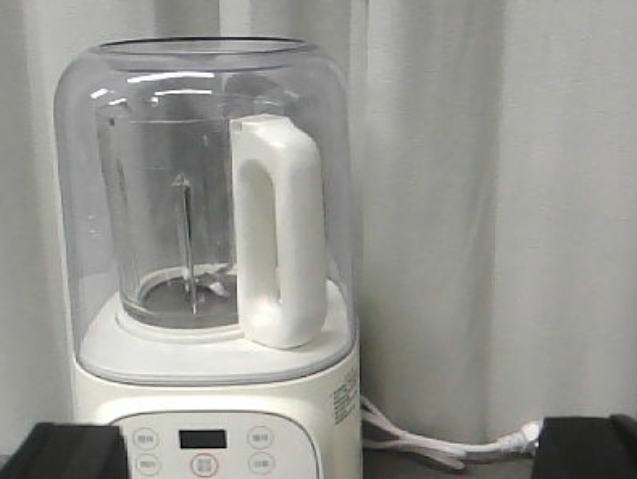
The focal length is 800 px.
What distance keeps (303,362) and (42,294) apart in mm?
300

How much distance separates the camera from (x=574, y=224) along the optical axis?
66.6cm

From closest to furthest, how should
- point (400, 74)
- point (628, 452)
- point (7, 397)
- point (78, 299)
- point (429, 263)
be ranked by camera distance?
1. point (628, 452)
2. point (78, 299)
3. point (400, 74)
4. point (429, 263)
5. point (7, 397)

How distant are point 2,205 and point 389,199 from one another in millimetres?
323

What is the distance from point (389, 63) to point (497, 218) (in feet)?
0.531

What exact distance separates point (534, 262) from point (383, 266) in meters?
0.130

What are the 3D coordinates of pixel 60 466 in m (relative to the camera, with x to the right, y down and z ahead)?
(-0.031, 0.027, 0.096)

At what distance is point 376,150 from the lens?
0.648 metres

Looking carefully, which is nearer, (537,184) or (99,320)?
(99,320)

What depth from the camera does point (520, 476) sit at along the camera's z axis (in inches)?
26.33

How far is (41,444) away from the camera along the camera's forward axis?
0.100 m

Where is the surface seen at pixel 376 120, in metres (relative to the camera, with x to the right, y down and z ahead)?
(0.047, -0.095, 0.642)

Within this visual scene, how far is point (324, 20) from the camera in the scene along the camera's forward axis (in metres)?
0.651

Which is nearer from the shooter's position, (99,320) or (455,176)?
(99,320)

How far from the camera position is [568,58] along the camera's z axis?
2.096ft

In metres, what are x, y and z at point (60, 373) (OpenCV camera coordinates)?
(-0.231, 0.121, 0.727)

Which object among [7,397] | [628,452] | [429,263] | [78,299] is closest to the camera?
[628,452]

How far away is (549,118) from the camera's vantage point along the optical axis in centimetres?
65.3

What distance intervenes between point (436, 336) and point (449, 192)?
0.127m

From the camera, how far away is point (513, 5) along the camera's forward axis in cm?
63.9

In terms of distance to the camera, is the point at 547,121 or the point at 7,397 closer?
the point at 547,121

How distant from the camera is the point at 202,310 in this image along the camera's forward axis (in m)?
0.564

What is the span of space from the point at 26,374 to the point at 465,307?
1.287 feet
